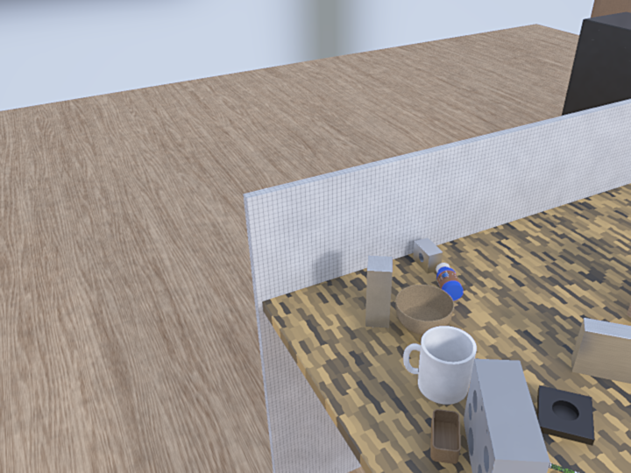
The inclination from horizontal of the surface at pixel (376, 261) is 0°.
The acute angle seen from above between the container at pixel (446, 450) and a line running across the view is 79°.
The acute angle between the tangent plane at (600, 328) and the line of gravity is 89°.
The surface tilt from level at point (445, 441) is 0°.
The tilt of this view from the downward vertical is 57°.
